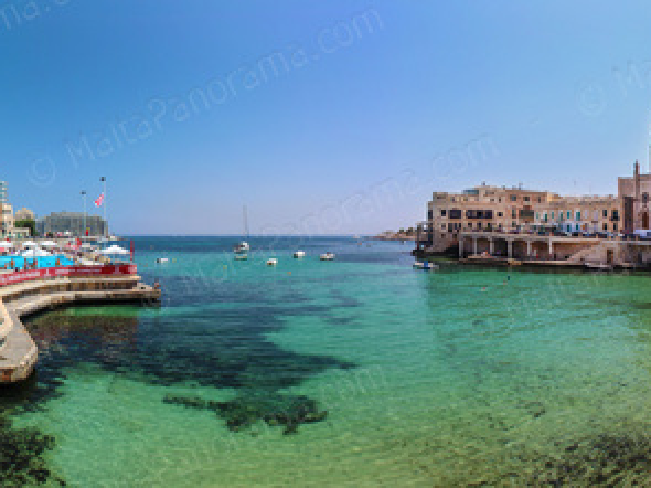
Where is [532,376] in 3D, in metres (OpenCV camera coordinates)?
(6.39, 4.10, 18.50)

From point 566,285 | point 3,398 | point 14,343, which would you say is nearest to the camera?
point 3,398

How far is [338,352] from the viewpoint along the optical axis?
2411 centimetres

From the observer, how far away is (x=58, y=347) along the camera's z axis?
87.9 feet

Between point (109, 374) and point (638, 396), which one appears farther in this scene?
point (109, 374)

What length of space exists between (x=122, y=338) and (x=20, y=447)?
1367cm

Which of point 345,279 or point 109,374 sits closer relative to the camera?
point 109,374

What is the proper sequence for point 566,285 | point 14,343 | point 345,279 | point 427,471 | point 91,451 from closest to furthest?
point 427,471 < point 91,451 < point 14,343 < point 566,285 < point 345,279

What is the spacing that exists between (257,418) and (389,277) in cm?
4488

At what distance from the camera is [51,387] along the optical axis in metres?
20.3

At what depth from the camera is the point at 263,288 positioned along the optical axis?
51.4 m

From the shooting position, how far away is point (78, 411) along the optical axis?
1764 cm

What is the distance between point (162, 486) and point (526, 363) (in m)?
12.5

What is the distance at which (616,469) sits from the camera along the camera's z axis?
1103cm

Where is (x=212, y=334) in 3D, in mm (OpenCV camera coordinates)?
(-4636, 3966, 29350)

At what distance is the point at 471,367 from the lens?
2021cm

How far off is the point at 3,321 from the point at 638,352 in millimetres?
22864

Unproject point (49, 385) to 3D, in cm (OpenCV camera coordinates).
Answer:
(-772, 412, 2060)

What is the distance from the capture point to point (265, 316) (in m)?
34.8

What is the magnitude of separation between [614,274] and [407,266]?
90.6 feet

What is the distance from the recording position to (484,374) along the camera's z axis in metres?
19.2

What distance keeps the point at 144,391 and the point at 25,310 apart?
17.5 meters

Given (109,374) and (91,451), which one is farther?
(109,374)
